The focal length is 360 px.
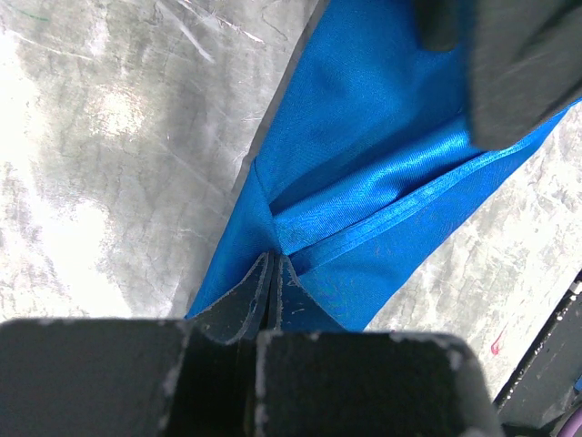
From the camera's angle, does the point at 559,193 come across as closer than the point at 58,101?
No

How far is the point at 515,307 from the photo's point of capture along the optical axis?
21.7 centimetres

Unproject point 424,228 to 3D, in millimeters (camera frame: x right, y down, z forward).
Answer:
(63, 3, 167)

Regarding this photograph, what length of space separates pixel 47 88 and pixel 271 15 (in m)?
0.080

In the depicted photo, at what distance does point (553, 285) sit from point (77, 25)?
0.276 meters

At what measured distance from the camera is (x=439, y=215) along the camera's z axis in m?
0.167

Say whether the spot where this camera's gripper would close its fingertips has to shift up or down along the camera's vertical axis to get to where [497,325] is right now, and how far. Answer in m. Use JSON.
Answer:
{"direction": "down", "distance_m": 0.047}

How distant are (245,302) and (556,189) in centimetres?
19.1

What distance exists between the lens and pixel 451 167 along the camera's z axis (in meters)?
0.153

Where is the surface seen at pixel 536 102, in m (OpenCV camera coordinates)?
(0.063, -0.030, 0.090)

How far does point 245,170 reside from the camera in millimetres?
142

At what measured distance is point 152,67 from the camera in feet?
0.399

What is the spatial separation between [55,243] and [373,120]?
0.433 ft

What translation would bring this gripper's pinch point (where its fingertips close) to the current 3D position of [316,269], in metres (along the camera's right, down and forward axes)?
(0.018, 0.004, 0.005)

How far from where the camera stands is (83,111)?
120 millimetres

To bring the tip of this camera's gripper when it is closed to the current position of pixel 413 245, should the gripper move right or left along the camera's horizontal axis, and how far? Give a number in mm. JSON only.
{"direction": "right", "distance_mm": 65}

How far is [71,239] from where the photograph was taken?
0.436 ft

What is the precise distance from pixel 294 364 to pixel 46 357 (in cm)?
2.3

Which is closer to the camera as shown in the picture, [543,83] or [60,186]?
[543,83]

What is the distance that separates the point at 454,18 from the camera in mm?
130

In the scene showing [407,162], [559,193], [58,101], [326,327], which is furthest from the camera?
[559,193]

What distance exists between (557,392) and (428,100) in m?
0.250

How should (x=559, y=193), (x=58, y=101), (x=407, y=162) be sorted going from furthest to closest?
(x=559, y=193)
(x=407, y=162)
(x=58, y=101)

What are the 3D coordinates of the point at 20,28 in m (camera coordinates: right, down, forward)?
(-0.083, -0.059, 0.108)

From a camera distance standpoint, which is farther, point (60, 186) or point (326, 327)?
point (60, 186)

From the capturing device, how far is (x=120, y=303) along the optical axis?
0.146 m

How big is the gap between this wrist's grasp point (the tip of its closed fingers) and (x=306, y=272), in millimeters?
14
